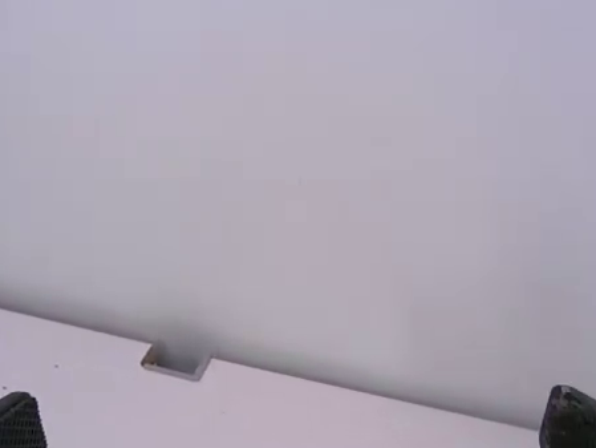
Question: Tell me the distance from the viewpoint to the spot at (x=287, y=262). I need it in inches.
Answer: 18.4

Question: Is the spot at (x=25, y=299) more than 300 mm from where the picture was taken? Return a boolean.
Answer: True

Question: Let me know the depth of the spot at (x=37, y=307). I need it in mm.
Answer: 592

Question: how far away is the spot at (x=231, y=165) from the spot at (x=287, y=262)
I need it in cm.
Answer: 10.1

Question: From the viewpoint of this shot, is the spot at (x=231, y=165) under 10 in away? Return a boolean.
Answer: False

